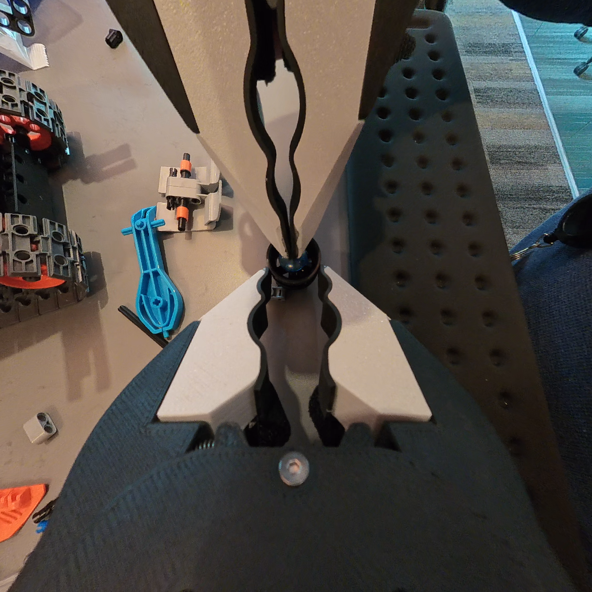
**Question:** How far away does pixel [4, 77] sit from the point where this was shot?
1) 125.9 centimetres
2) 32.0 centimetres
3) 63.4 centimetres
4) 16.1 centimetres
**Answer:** 4

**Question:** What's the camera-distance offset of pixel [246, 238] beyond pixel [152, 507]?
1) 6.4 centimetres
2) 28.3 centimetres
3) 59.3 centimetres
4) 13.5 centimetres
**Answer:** 4

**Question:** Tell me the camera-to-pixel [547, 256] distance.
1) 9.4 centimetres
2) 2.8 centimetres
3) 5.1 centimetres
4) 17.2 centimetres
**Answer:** 4

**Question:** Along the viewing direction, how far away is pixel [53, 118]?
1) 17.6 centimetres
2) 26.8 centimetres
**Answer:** 1

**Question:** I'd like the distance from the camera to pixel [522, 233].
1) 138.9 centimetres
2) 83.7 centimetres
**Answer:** 1

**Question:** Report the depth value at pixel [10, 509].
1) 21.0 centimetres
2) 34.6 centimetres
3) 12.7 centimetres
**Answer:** 3

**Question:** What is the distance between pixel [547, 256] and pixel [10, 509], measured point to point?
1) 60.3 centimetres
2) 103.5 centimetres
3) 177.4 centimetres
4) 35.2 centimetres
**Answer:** 4

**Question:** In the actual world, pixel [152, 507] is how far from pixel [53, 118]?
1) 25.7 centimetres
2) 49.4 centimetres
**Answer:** 1

